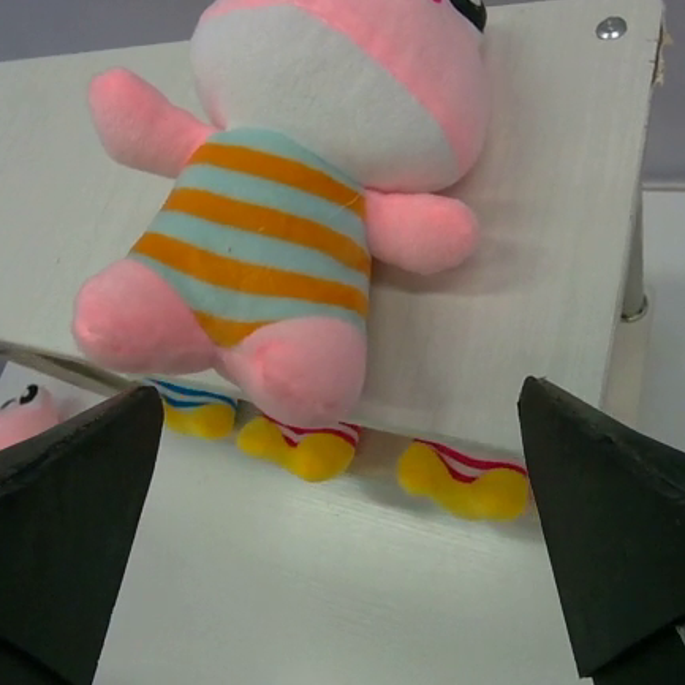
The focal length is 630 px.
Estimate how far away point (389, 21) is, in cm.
19.4
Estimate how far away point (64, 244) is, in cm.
33.2
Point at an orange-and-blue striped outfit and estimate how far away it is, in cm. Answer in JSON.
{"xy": [295, 200], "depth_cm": 19.9}
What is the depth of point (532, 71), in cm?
26.1
